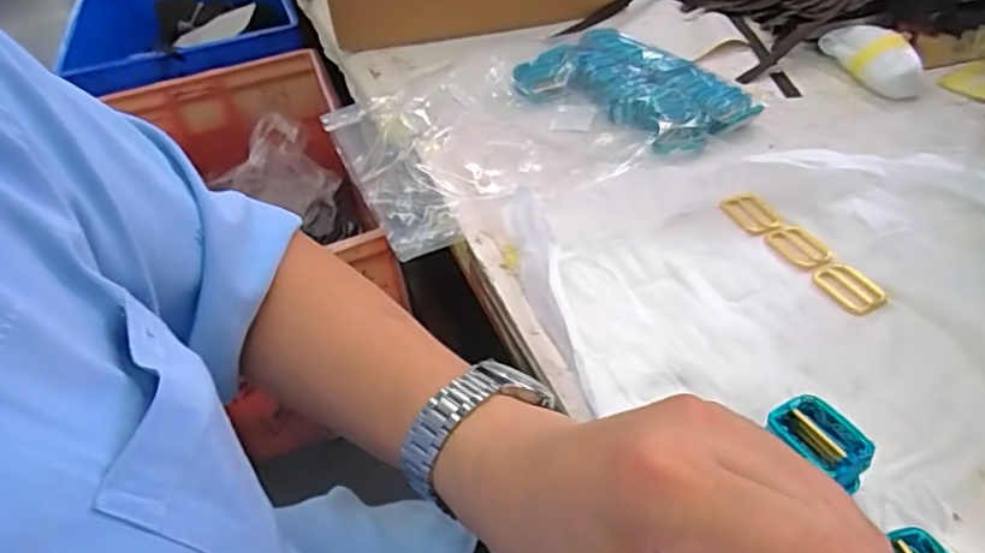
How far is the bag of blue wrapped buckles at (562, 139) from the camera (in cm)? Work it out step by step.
Edges: (380, 226), (739, 85)
True size ≈ 37.3 cm
Apparent size = √((739 - 380)² + (226 - 85)²) = 386 px
Focal length ≈ 670 px
Distance = focal length × true size / apparent size = 670 × 37.3 / 386 = 64.7 cm
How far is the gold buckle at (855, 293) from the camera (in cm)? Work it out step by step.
Edges: (820, 267), (877, 310)
True size ≈ 4.9 cm
Apparent size = √((877 - 820)² + (310 - 267)²) = 71 px
Distance = focal length × true size / apparent size = 670 × 4.9 / 71 = 46.2 cm
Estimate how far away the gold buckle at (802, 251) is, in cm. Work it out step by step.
Edges: (773, 228), (822, 267)
True size ≈ 4.7 cm
Apparent size = √((822 - 773)² + (267 - 228)²) = 63 px
Distance = focal length × true size / apparent size = 670 × 4.7 / 63 = 50.0 cm
